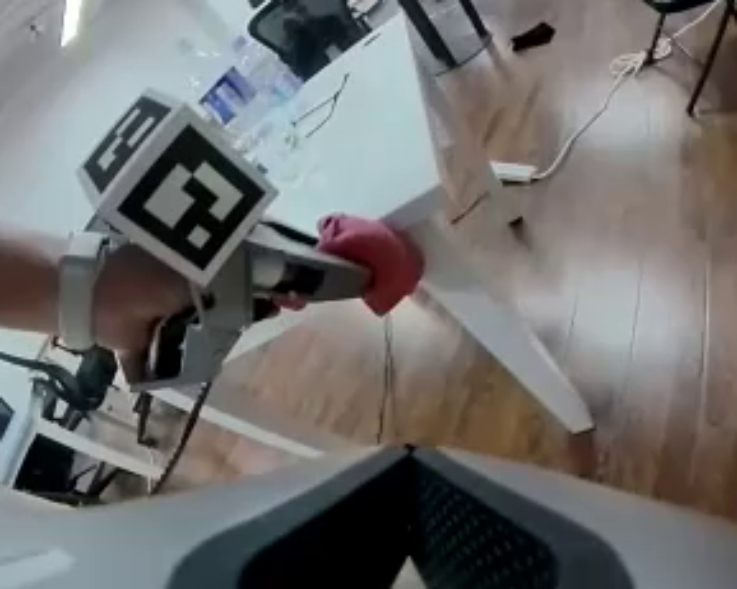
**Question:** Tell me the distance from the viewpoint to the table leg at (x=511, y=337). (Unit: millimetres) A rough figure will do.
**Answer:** approx. 465 millimeters

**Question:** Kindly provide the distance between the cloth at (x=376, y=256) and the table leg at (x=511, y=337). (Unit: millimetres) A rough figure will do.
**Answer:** approx. 258 millimeters

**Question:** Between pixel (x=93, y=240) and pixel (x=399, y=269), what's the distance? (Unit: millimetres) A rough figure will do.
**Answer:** approx. 207 millimeters

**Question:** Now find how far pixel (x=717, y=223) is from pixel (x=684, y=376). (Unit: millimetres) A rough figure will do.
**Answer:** approx. 434 millimeters

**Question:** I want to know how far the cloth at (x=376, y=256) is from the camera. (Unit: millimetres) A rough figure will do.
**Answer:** approx. 294 millimeters

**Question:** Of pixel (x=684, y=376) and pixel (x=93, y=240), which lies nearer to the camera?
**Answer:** pixel (x=93, y=240)

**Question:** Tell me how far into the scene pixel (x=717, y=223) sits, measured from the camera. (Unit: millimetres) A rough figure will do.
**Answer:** approx. 756 millimeters

